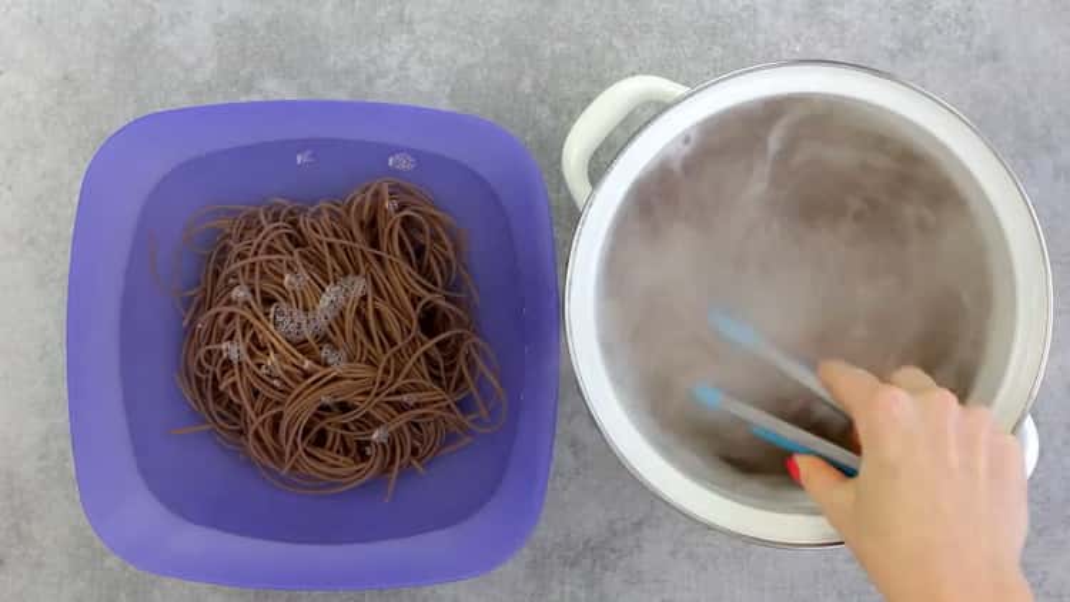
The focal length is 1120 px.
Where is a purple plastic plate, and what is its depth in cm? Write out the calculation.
Location: (144, 337)
Opposite edges: (294, 101), (303, 585)
Apparent span = √((303 - 294)² + (585 - 101)²) = 484 px
Physical span ≈ 31.3 cm
Depth = focal length × physical span / apparent span = 1120 × 31.3 / 484 = 72.4 cm
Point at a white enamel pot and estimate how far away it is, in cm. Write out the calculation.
Location: (768, 83)
Opposite edges: (571, 258), (1050, 276)
Apparent span = √((1050 - 571)² + (276 - 258)²) = 479 px
Physical span ≈ 23.2 cm
Depth = focal length × physical span / apparent span = 1120 × 23.2 / 479 = 54.2 cm
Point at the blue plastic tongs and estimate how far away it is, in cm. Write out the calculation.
Location: (766, 420)
Opposite edges: (709, 313), (848, 475)
Apparent span = √((848 - 709)² + (475 - 313)²) = 213 px
Physical span ≈ 10.9 cm
Depth = focal length × physical span / apparent span = 1120 × 10.9 / 213 = 57.3 cm
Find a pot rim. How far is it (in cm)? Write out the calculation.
Location: (692, 94)
Opposite edges: (577, 377), (1009, 167)
Apparent span = √((1009 - 577)² + (377 - 167)²) = 480 px
Physical span ≈ 23.8 cm
Depth = focal length × physical span / apparent span = 1120 × 23.8 / 480 = 55.5 cm
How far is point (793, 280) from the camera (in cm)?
59.2
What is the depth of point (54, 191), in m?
0.79
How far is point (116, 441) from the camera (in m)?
0.71
